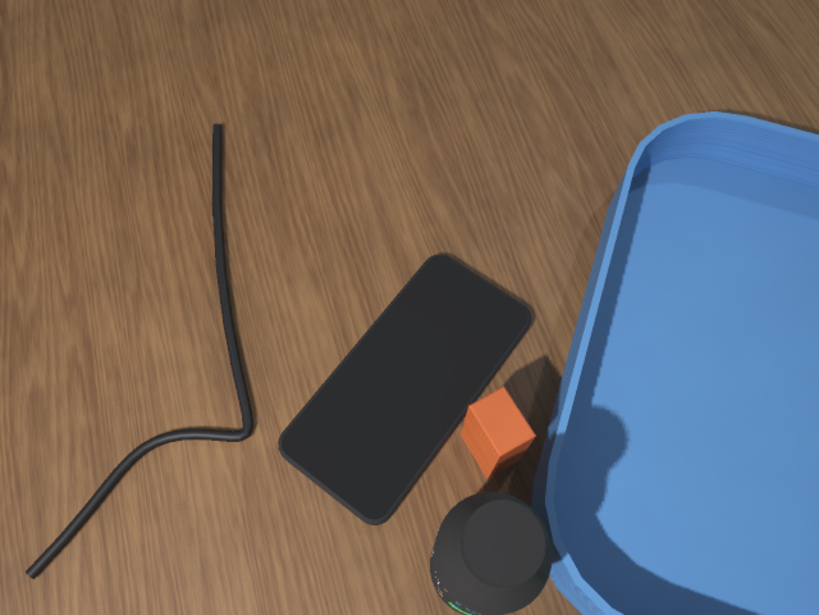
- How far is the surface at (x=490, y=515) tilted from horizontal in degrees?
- 0 deg.
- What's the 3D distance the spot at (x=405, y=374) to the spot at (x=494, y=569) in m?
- 0.153 m.
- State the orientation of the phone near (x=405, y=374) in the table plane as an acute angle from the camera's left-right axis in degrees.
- 53 deg.
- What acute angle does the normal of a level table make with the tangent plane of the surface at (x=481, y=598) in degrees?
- 26 deg.
